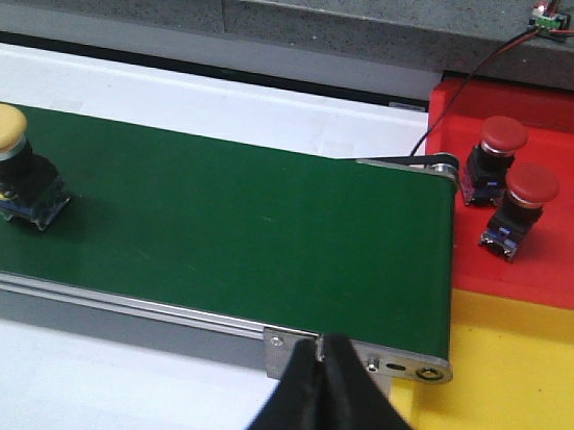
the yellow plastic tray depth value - 34.7 cm.
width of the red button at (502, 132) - 3.6 cm.
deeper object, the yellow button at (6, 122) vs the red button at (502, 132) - The red button.
